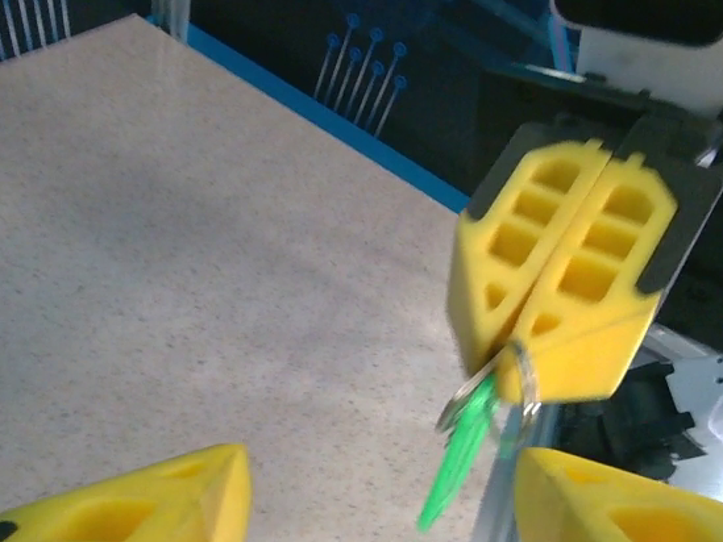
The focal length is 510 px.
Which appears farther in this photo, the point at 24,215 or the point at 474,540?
the point at 24,215

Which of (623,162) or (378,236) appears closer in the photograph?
(623,162)

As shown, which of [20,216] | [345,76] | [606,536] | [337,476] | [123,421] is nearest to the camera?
[606,536]

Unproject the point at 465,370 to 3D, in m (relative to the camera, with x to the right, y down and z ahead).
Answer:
(0.025, 0.024, 0.122)

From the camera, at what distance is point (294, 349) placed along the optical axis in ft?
1.649

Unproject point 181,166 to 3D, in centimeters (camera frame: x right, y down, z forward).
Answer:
(-20.9, -12.1, 60.1)

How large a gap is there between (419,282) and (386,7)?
35.3cm

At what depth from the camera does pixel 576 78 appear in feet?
0.512

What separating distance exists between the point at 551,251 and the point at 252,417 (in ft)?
1.252

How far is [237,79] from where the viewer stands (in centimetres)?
73.9

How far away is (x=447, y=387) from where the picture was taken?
53.4 centimetres

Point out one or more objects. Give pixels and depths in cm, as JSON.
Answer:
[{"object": "green key", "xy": [460, 462], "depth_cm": 11.6}]

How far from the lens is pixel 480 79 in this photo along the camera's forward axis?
6.35 inches

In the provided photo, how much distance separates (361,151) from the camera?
746mm

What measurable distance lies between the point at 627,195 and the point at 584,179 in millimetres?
11

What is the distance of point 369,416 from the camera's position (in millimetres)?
485

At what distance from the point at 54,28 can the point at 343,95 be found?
0.374 metres

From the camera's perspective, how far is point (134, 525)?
0.071 m
